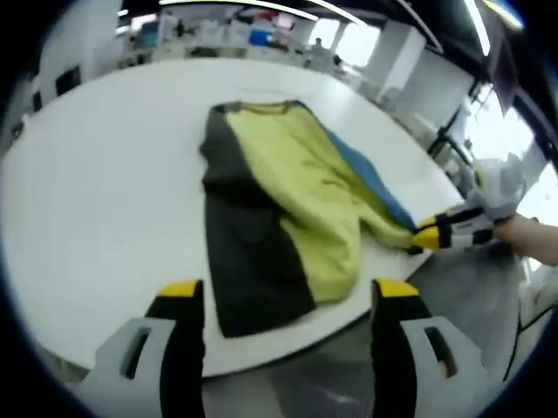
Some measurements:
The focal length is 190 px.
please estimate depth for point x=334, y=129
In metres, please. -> 0.429
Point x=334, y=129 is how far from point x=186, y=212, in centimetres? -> 38.9
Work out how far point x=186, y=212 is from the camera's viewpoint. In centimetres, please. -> 18.8
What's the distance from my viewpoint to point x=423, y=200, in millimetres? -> 357
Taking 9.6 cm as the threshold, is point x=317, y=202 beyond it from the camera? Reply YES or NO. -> YES
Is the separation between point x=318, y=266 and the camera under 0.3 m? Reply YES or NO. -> YES
